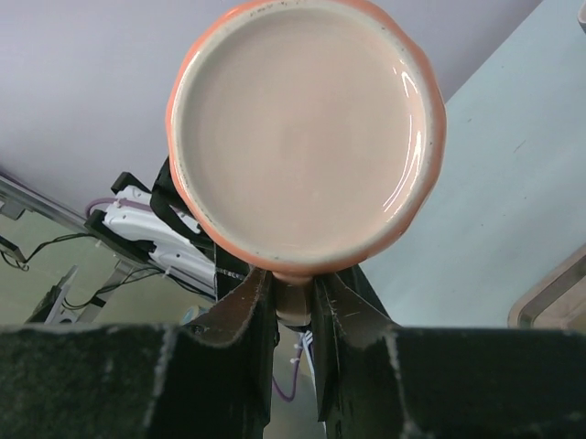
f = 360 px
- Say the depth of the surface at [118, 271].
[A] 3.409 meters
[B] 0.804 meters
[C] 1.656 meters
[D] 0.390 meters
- [B]
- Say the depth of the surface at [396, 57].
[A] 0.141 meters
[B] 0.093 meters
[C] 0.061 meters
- [B]
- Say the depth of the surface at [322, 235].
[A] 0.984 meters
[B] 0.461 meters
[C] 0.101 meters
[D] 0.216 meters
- [C]
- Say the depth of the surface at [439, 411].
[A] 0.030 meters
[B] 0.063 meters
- [A]
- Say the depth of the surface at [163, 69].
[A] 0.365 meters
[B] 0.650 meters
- [B]
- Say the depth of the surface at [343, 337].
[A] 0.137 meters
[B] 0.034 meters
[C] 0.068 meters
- [C]
